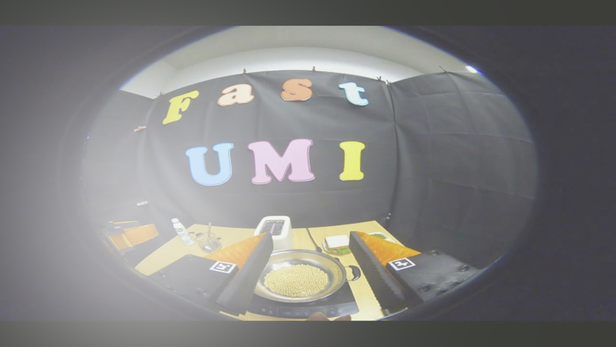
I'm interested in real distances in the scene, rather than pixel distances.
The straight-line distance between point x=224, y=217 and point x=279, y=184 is 422 millimeters.
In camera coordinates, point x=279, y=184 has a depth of 752 millimeters.
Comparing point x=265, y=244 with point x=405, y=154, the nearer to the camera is point x=265, y=244.
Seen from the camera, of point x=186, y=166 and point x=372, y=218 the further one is point x=372, y=218.
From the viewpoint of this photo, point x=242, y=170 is 710 millimeters away.
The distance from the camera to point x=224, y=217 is 761 millimeters.
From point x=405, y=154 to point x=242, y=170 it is 969 millimeters.
